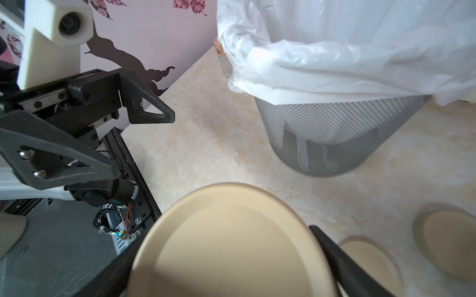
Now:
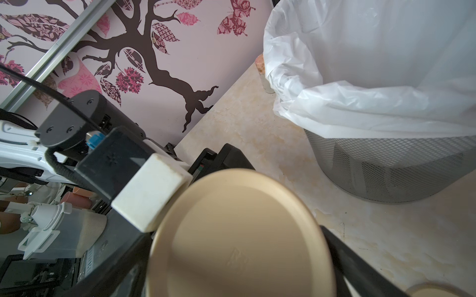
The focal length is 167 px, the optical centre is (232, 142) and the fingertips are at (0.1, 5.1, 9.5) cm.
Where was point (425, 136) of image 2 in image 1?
[355, 100]
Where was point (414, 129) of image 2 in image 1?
[348, 90]
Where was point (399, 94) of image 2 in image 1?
[337, 47]
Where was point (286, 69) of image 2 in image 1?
[239, 30]
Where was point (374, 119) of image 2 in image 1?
[316, 79]
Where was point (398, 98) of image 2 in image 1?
[336, 51]
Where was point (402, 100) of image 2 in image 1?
[339, 53]
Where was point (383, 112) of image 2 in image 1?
[323, 68]
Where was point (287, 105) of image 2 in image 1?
[240, 70]
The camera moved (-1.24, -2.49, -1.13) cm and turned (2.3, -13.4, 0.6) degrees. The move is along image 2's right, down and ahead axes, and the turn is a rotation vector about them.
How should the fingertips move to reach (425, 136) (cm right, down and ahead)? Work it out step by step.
In image 1: (355, 100)
Lens distortion: small
Without the rotation = (355, 100) rotated by (-2.3, 13.4, -0.6) degrees = (427, 96)
Shift in y = 96 - 136 = -40 px
Pixels from centre = 96 - 142 = -46 px
Depth = (focal length * move down - pixels from centre * move ahead) / shift = (167 * (-2.49) - (-46) * (-1.13)) / (-40) = (-415.83 - 51.98) / (-40) = -467.81 / (-40) = 11.7 cm
Right of the camera = (x - centre x) * depth / focal length = (425 - 232) * 11.7 / 167 = 13.5 cm
Down from the camera = (y - centre y) * depth / focal length = (136 - 142) * 11.7 / 167 = -0.4 cm
From the fingertips = (right, down, depth) - fingertips = (13.5, -0.4, 11.7) - (0.1, 5.1, 9.5) = (13.4, -5.5, 2.2) cm
Would the fingertips close on that exact spot? no
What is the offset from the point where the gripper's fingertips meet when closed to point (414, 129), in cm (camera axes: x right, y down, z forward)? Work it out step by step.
In image 1: (348, 90)
Lens distortion: small
Without the rotation = (348, 90) rotated by (-2.3, 13.4, -0.6) degrees = (416, 85)
Shift in y = 85 - 129 = -44 px
Pixels from centre = 85 - 142 = -57 px
Depth = (focal length * move down - pixels from centre * move ahead) / shift = (167 * (-2.49) - (-57) * (-1.13)) / (-44) = (-415.83 - 64.41) / (-44) = -480.24 / (-44) = 10.9 cm
Right of the camera = (x - centre x) * depth / focal length = (414 - 232) * 10.9 / 167 = 11.9 cm
Down from the camera = (y - centre y) * depth / focal length = (129 - 142) * 10.9 / 167 = -0.8 cm
From the fingertips = (right, down, depth) - fingertips = (11.9, -0.8, 10.9) - (0.1, 5.1, 9.5) = (11.8, -5.9, 1.4) cm
Would the fingertips close on that exact spot? no
